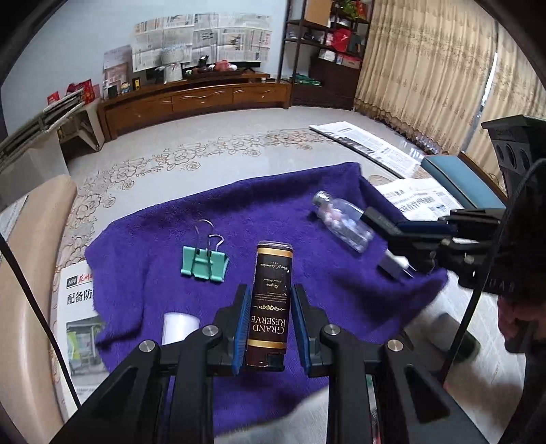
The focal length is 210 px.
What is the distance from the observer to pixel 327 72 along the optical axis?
5.990ft

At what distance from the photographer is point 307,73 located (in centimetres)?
202.2

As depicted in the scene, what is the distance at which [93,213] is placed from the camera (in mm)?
235

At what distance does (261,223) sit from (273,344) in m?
0.15

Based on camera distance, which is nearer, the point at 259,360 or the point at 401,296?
the point at 259,360

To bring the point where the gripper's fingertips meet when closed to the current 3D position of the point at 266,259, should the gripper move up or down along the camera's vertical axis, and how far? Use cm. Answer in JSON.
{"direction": "up", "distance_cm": 2.1}

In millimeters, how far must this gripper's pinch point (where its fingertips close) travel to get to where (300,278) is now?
74

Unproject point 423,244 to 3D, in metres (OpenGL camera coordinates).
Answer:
(0.114, -0.005, -0.125)

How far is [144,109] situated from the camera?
131.2cm

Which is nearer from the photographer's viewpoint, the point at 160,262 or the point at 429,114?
the point at 160,262

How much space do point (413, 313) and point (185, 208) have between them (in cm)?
27.5

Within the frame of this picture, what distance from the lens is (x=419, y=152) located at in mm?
1699

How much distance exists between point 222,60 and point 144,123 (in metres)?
0.90

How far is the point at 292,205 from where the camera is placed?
264mm

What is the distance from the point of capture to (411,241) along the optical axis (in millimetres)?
132

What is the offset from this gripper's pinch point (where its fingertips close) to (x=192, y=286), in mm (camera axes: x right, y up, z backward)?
(-71, -11, -51)

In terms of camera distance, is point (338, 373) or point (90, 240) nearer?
point (338, 373)

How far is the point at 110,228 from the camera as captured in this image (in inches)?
6.80

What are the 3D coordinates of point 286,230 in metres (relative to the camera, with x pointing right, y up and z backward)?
(0.019, 0.009, -0.237)

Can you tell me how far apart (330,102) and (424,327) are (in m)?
2.73

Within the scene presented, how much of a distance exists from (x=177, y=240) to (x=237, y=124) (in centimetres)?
158.8

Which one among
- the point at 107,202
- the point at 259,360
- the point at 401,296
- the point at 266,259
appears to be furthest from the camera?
the point at 107,202

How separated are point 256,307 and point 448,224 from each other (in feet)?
0.55

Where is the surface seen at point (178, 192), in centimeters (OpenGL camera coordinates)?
(-13.0, 6.4, -27.4)

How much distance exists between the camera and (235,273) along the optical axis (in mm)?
196

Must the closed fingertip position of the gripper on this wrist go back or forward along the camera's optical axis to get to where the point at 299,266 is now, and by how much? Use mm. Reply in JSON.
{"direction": "forward", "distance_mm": 77}

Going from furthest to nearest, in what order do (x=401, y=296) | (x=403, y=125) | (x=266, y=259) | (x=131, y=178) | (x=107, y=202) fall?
(x=403, y=125)
(x=131, y=178)
(x=107, y=202)
(x=401, y=296)
(x=266, y=259)
